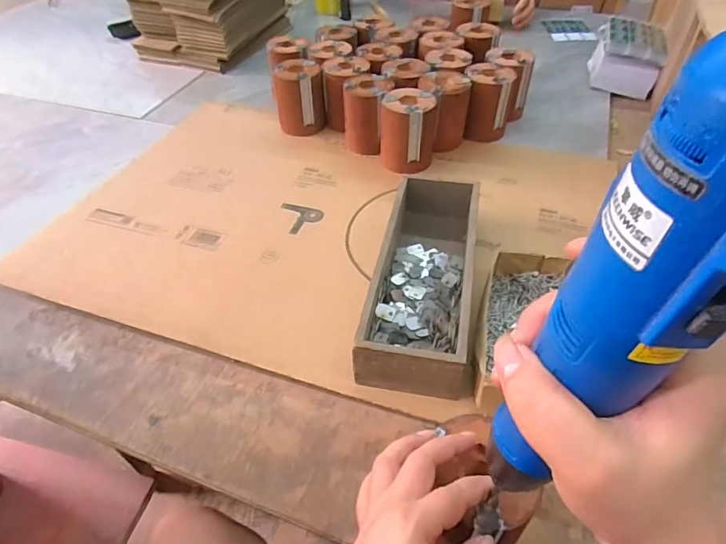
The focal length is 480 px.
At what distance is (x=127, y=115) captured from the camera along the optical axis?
0.88m

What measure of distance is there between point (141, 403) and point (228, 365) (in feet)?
0.29

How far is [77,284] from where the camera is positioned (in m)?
0.56

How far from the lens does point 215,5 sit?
877mm

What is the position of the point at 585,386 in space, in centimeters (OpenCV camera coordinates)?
(7.3, 3.8, 15.9)

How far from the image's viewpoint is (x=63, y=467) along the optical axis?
25.98 inches

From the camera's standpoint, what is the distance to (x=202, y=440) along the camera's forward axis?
447 millimetres

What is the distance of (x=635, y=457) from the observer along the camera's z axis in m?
0.15

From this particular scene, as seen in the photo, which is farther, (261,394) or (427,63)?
(427,63)

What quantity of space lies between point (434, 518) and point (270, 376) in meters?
0.27

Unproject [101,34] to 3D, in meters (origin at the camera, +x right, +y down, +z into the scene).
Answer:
(-0.624, -0.566, 1.139)

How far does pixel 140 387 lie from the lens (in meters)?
0.49

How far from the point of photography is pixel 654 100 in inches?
34.17

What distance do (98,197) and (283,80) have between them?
12.92 inches

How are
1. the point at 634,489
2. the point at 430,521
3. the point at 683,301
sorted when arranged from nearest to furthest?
the point at 683,301
the point at 634,489
the point at 430,521

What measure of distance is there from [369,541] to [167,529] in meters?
0.33

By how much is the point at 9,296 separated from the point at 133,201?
0.648ft

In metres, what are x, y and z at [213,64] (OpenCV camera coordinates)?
(-0.311, -0.430, 0.991)

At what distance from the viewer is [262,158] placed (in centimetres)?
75.8

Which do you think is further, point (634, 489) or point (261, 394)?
point (261, 394)

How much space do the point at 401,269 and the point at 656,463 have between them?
16.21 inches

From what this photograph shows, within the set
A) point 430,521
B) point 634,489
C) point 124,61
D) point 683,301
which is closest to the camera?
point 683,301
